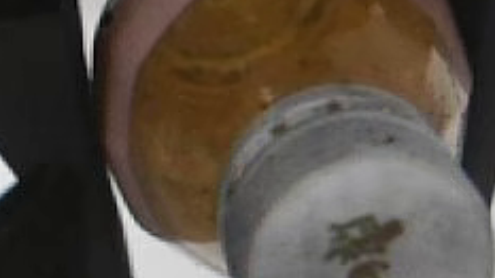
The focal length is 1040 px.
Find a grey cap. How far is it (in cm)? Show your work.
Position in the image: (353, 221)
Opposite edges: (233, 277), (479, 195)
Apparent size = sqrt((479 - 233)^2 + (277 - 195)^2) = 259 px
True size ≈ 2.8 cm
Distance = focal length * true size / apparent size = 1040 * 2.8 / 259 = 11.2 cm
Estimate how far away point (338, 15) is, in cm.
14.6
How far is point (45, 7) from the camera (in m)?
0.137
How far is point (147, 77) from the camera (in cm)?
14.5
